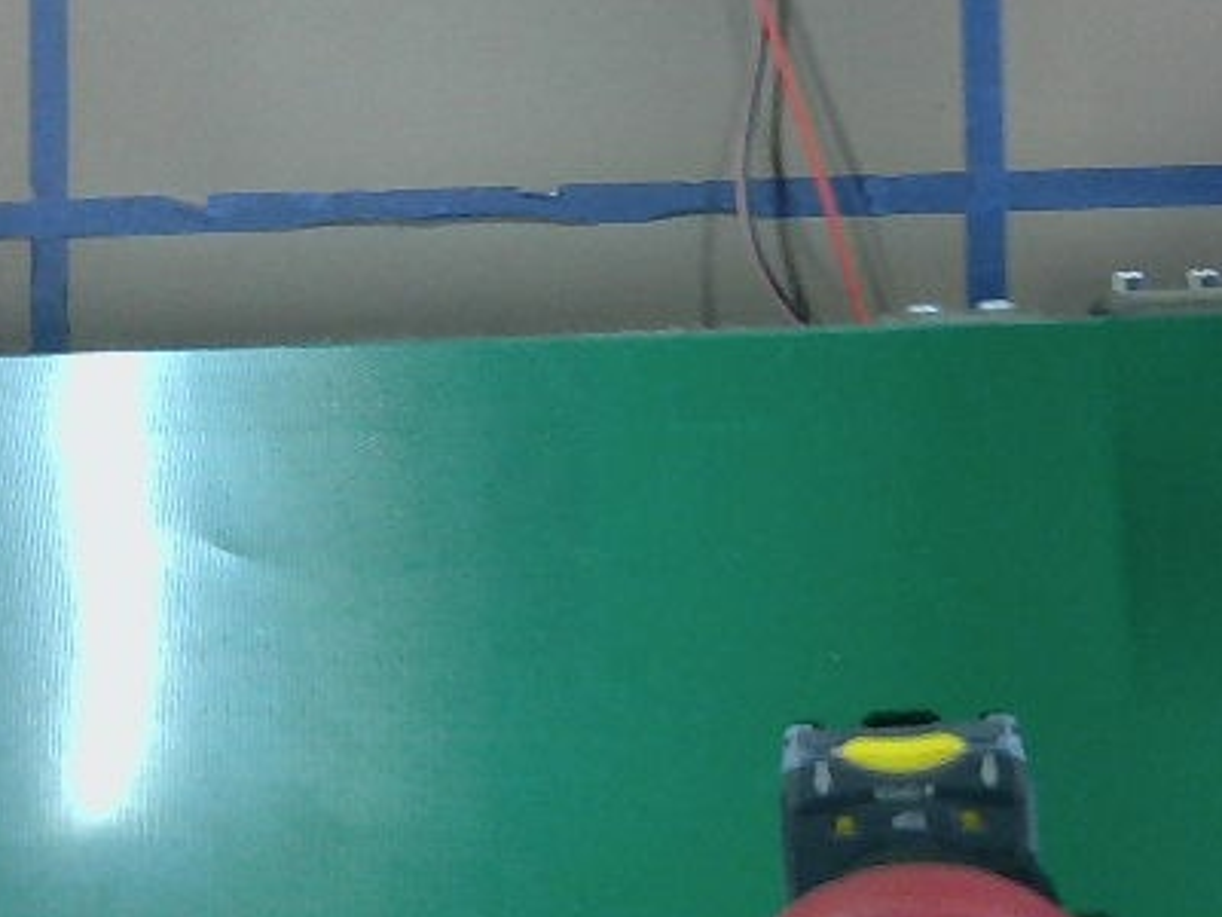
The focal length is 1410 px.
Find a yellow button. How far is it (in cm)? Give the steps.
Pixel: (878, 753)
Endpoints: (841, 757), (963, 751)
Size in pixels = sqrt((963 - 841)**2 + (757 - 751)**2) = 122 px
Actual size ~ 1.4 cm
Depth = focal length * actual size / size in pixels = 1410 * 1.4 / 122 = 16.2 cm
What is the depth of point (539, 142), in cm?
34.7
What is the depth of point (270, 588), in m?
0.28
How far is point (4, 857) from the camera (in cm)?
28.4
